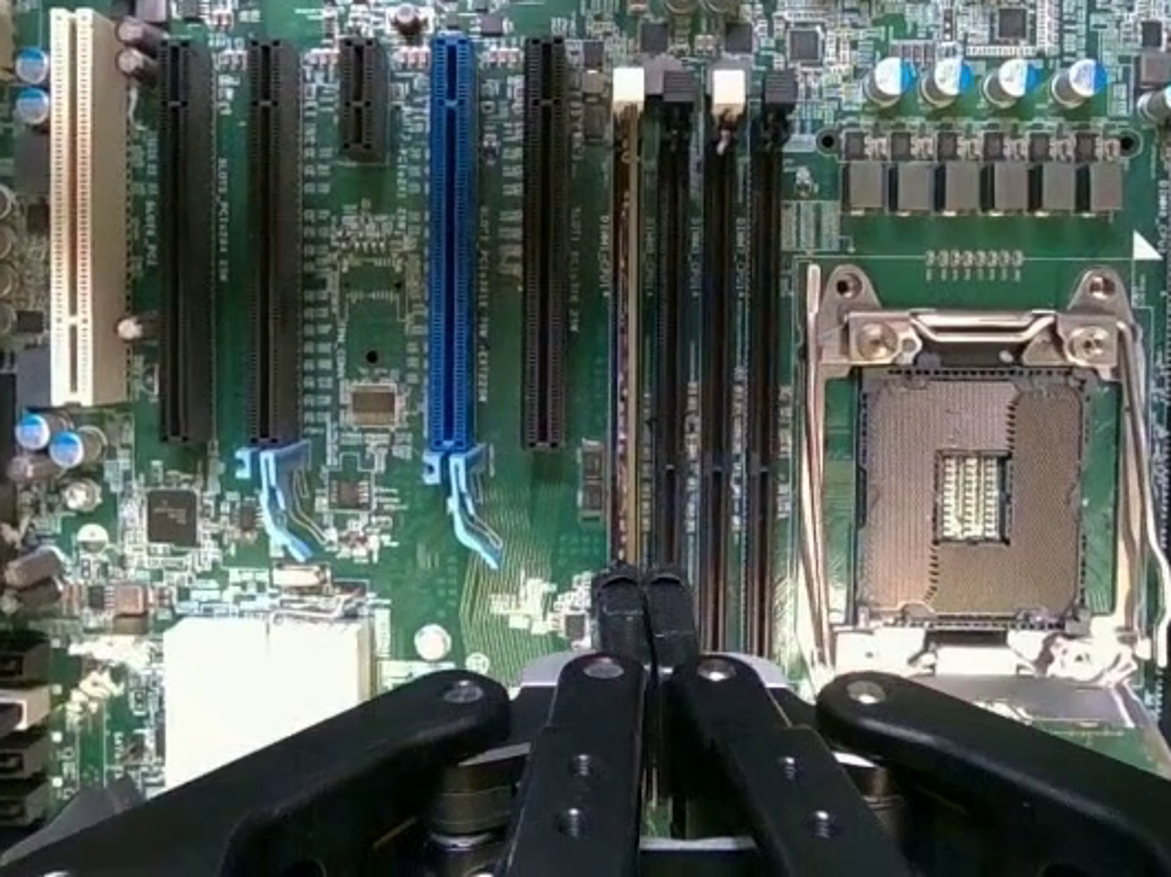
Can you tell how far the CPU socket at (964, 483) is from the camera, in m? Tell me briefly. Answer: Along the camera's viewing axis, the CPU socket at (964, 483) is 0.193 metres out.
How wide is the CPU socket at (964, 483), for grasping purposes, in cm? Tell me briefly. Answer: Width-wise, the CPU socket at (964, 483) comes in at 4.8 centimetres.
